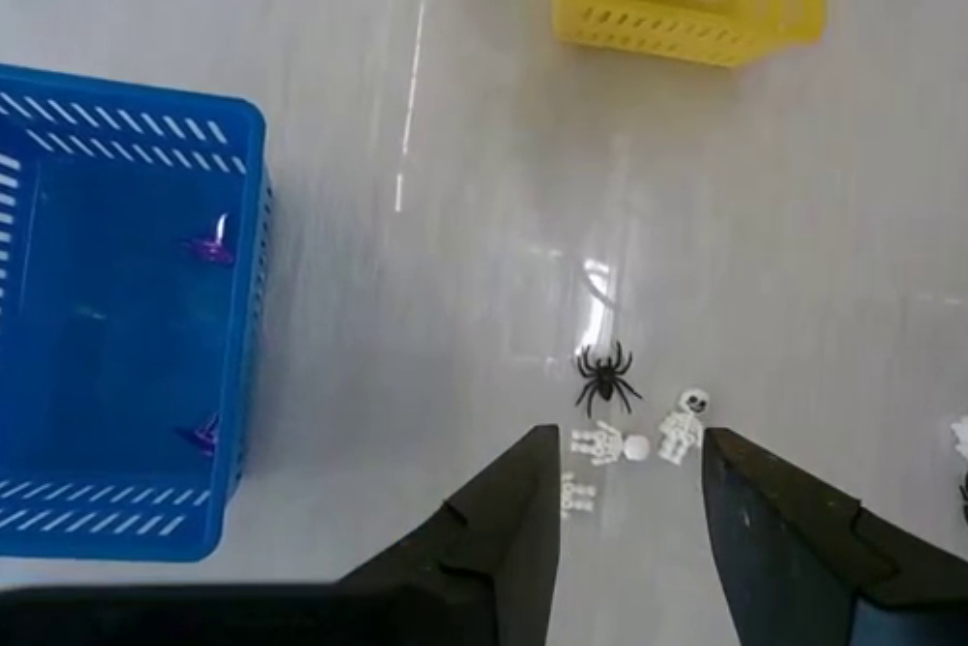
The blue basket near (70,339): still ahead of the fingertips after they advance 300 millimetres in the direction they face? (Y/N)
N

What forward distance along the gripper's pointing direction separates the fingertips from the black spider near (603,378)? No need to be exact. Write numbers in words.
One hundred sixty-three millimetres

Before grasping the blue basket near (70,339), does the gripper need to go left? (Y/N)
Y

